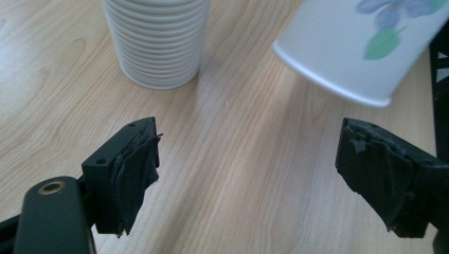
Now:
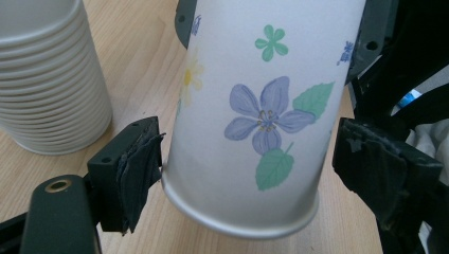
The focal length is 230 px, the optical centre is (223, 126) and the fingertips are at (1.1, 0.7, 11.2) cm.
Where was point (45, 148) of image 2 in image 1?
[146, 80]
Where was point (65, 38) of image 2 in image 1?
out of view
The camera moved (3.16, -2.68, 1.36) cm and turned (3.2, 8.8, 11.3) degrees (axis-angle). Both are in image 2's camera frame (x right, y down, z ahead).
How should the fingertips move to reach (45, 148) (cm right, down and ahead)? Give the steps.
Same point in image 1: (146, 80)
Lens distortion: small
Without the rotation = (146, 80) rotated by (-3.2, -8.8, -11.3) degrees = (98, 111)
Parallax in x = 98 - 45 = 53 px
Pixels from centre = 98 - 223 = -125 px
Depth = (focal length × move right - pixels from centre × move ahead) / parallax = (230 × 3.16 - (-125) × 1.36) / 53 = (726.8 - (-170)) / 53 = 896.8 / 53 = 16.9 cm
Right of the camera ≈ -13.3 cm
Down from the camera ≈ 1.7 cm
From the fingertips = (right, down, depth) - fingertips = (-13.3, 1.7, 16.9) - (1.1, 0.7, 11.2) = (-14.4, 1.0, 5.7) cm
Between the fingers? no
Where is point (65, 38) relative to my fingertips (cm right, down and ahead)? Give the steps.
Same point in image 1: out of view, so can't triangulate
Depth ≈ 11.1 cm
Right of the camera = (x - centre x) × depth / focal length = (65 - 223) × 11.1 / 230 = -7.6 cm
Down from the camera = (y - centre y) × depth / focal length = (38 - 126) × 11.1 / 230 = -4.2 cm
From the fingertips = (right, down, depth) - fingertips = (-7.6, -4.2, 11.1) - (1.1, 0.7, 11.2) = (-8.7, -4.9, -0.1) cm
Between the fingers? no
